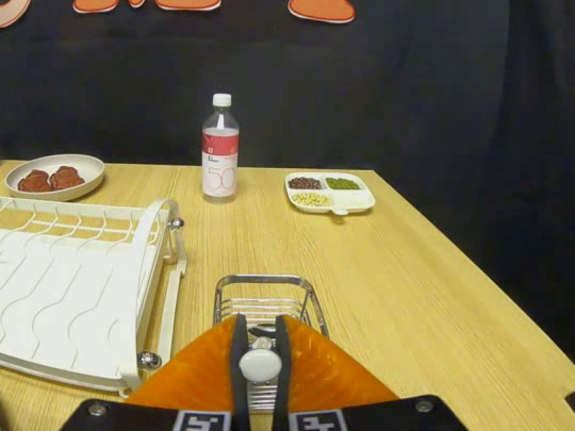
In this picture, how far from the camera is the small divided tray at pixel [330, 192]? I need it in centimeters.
57.9 cm

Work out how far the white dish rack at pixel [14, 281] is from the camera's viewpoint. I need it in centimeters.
27.9 cm

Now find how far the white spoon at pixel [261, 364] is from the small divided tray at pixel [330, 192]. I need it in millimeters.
489 mm

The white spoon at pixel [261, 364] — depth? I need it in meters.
0.107 m

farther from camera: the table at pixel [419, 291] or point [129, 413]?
the table at pixel [419, 291]

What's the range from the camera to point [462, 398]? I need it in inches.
9.0 in

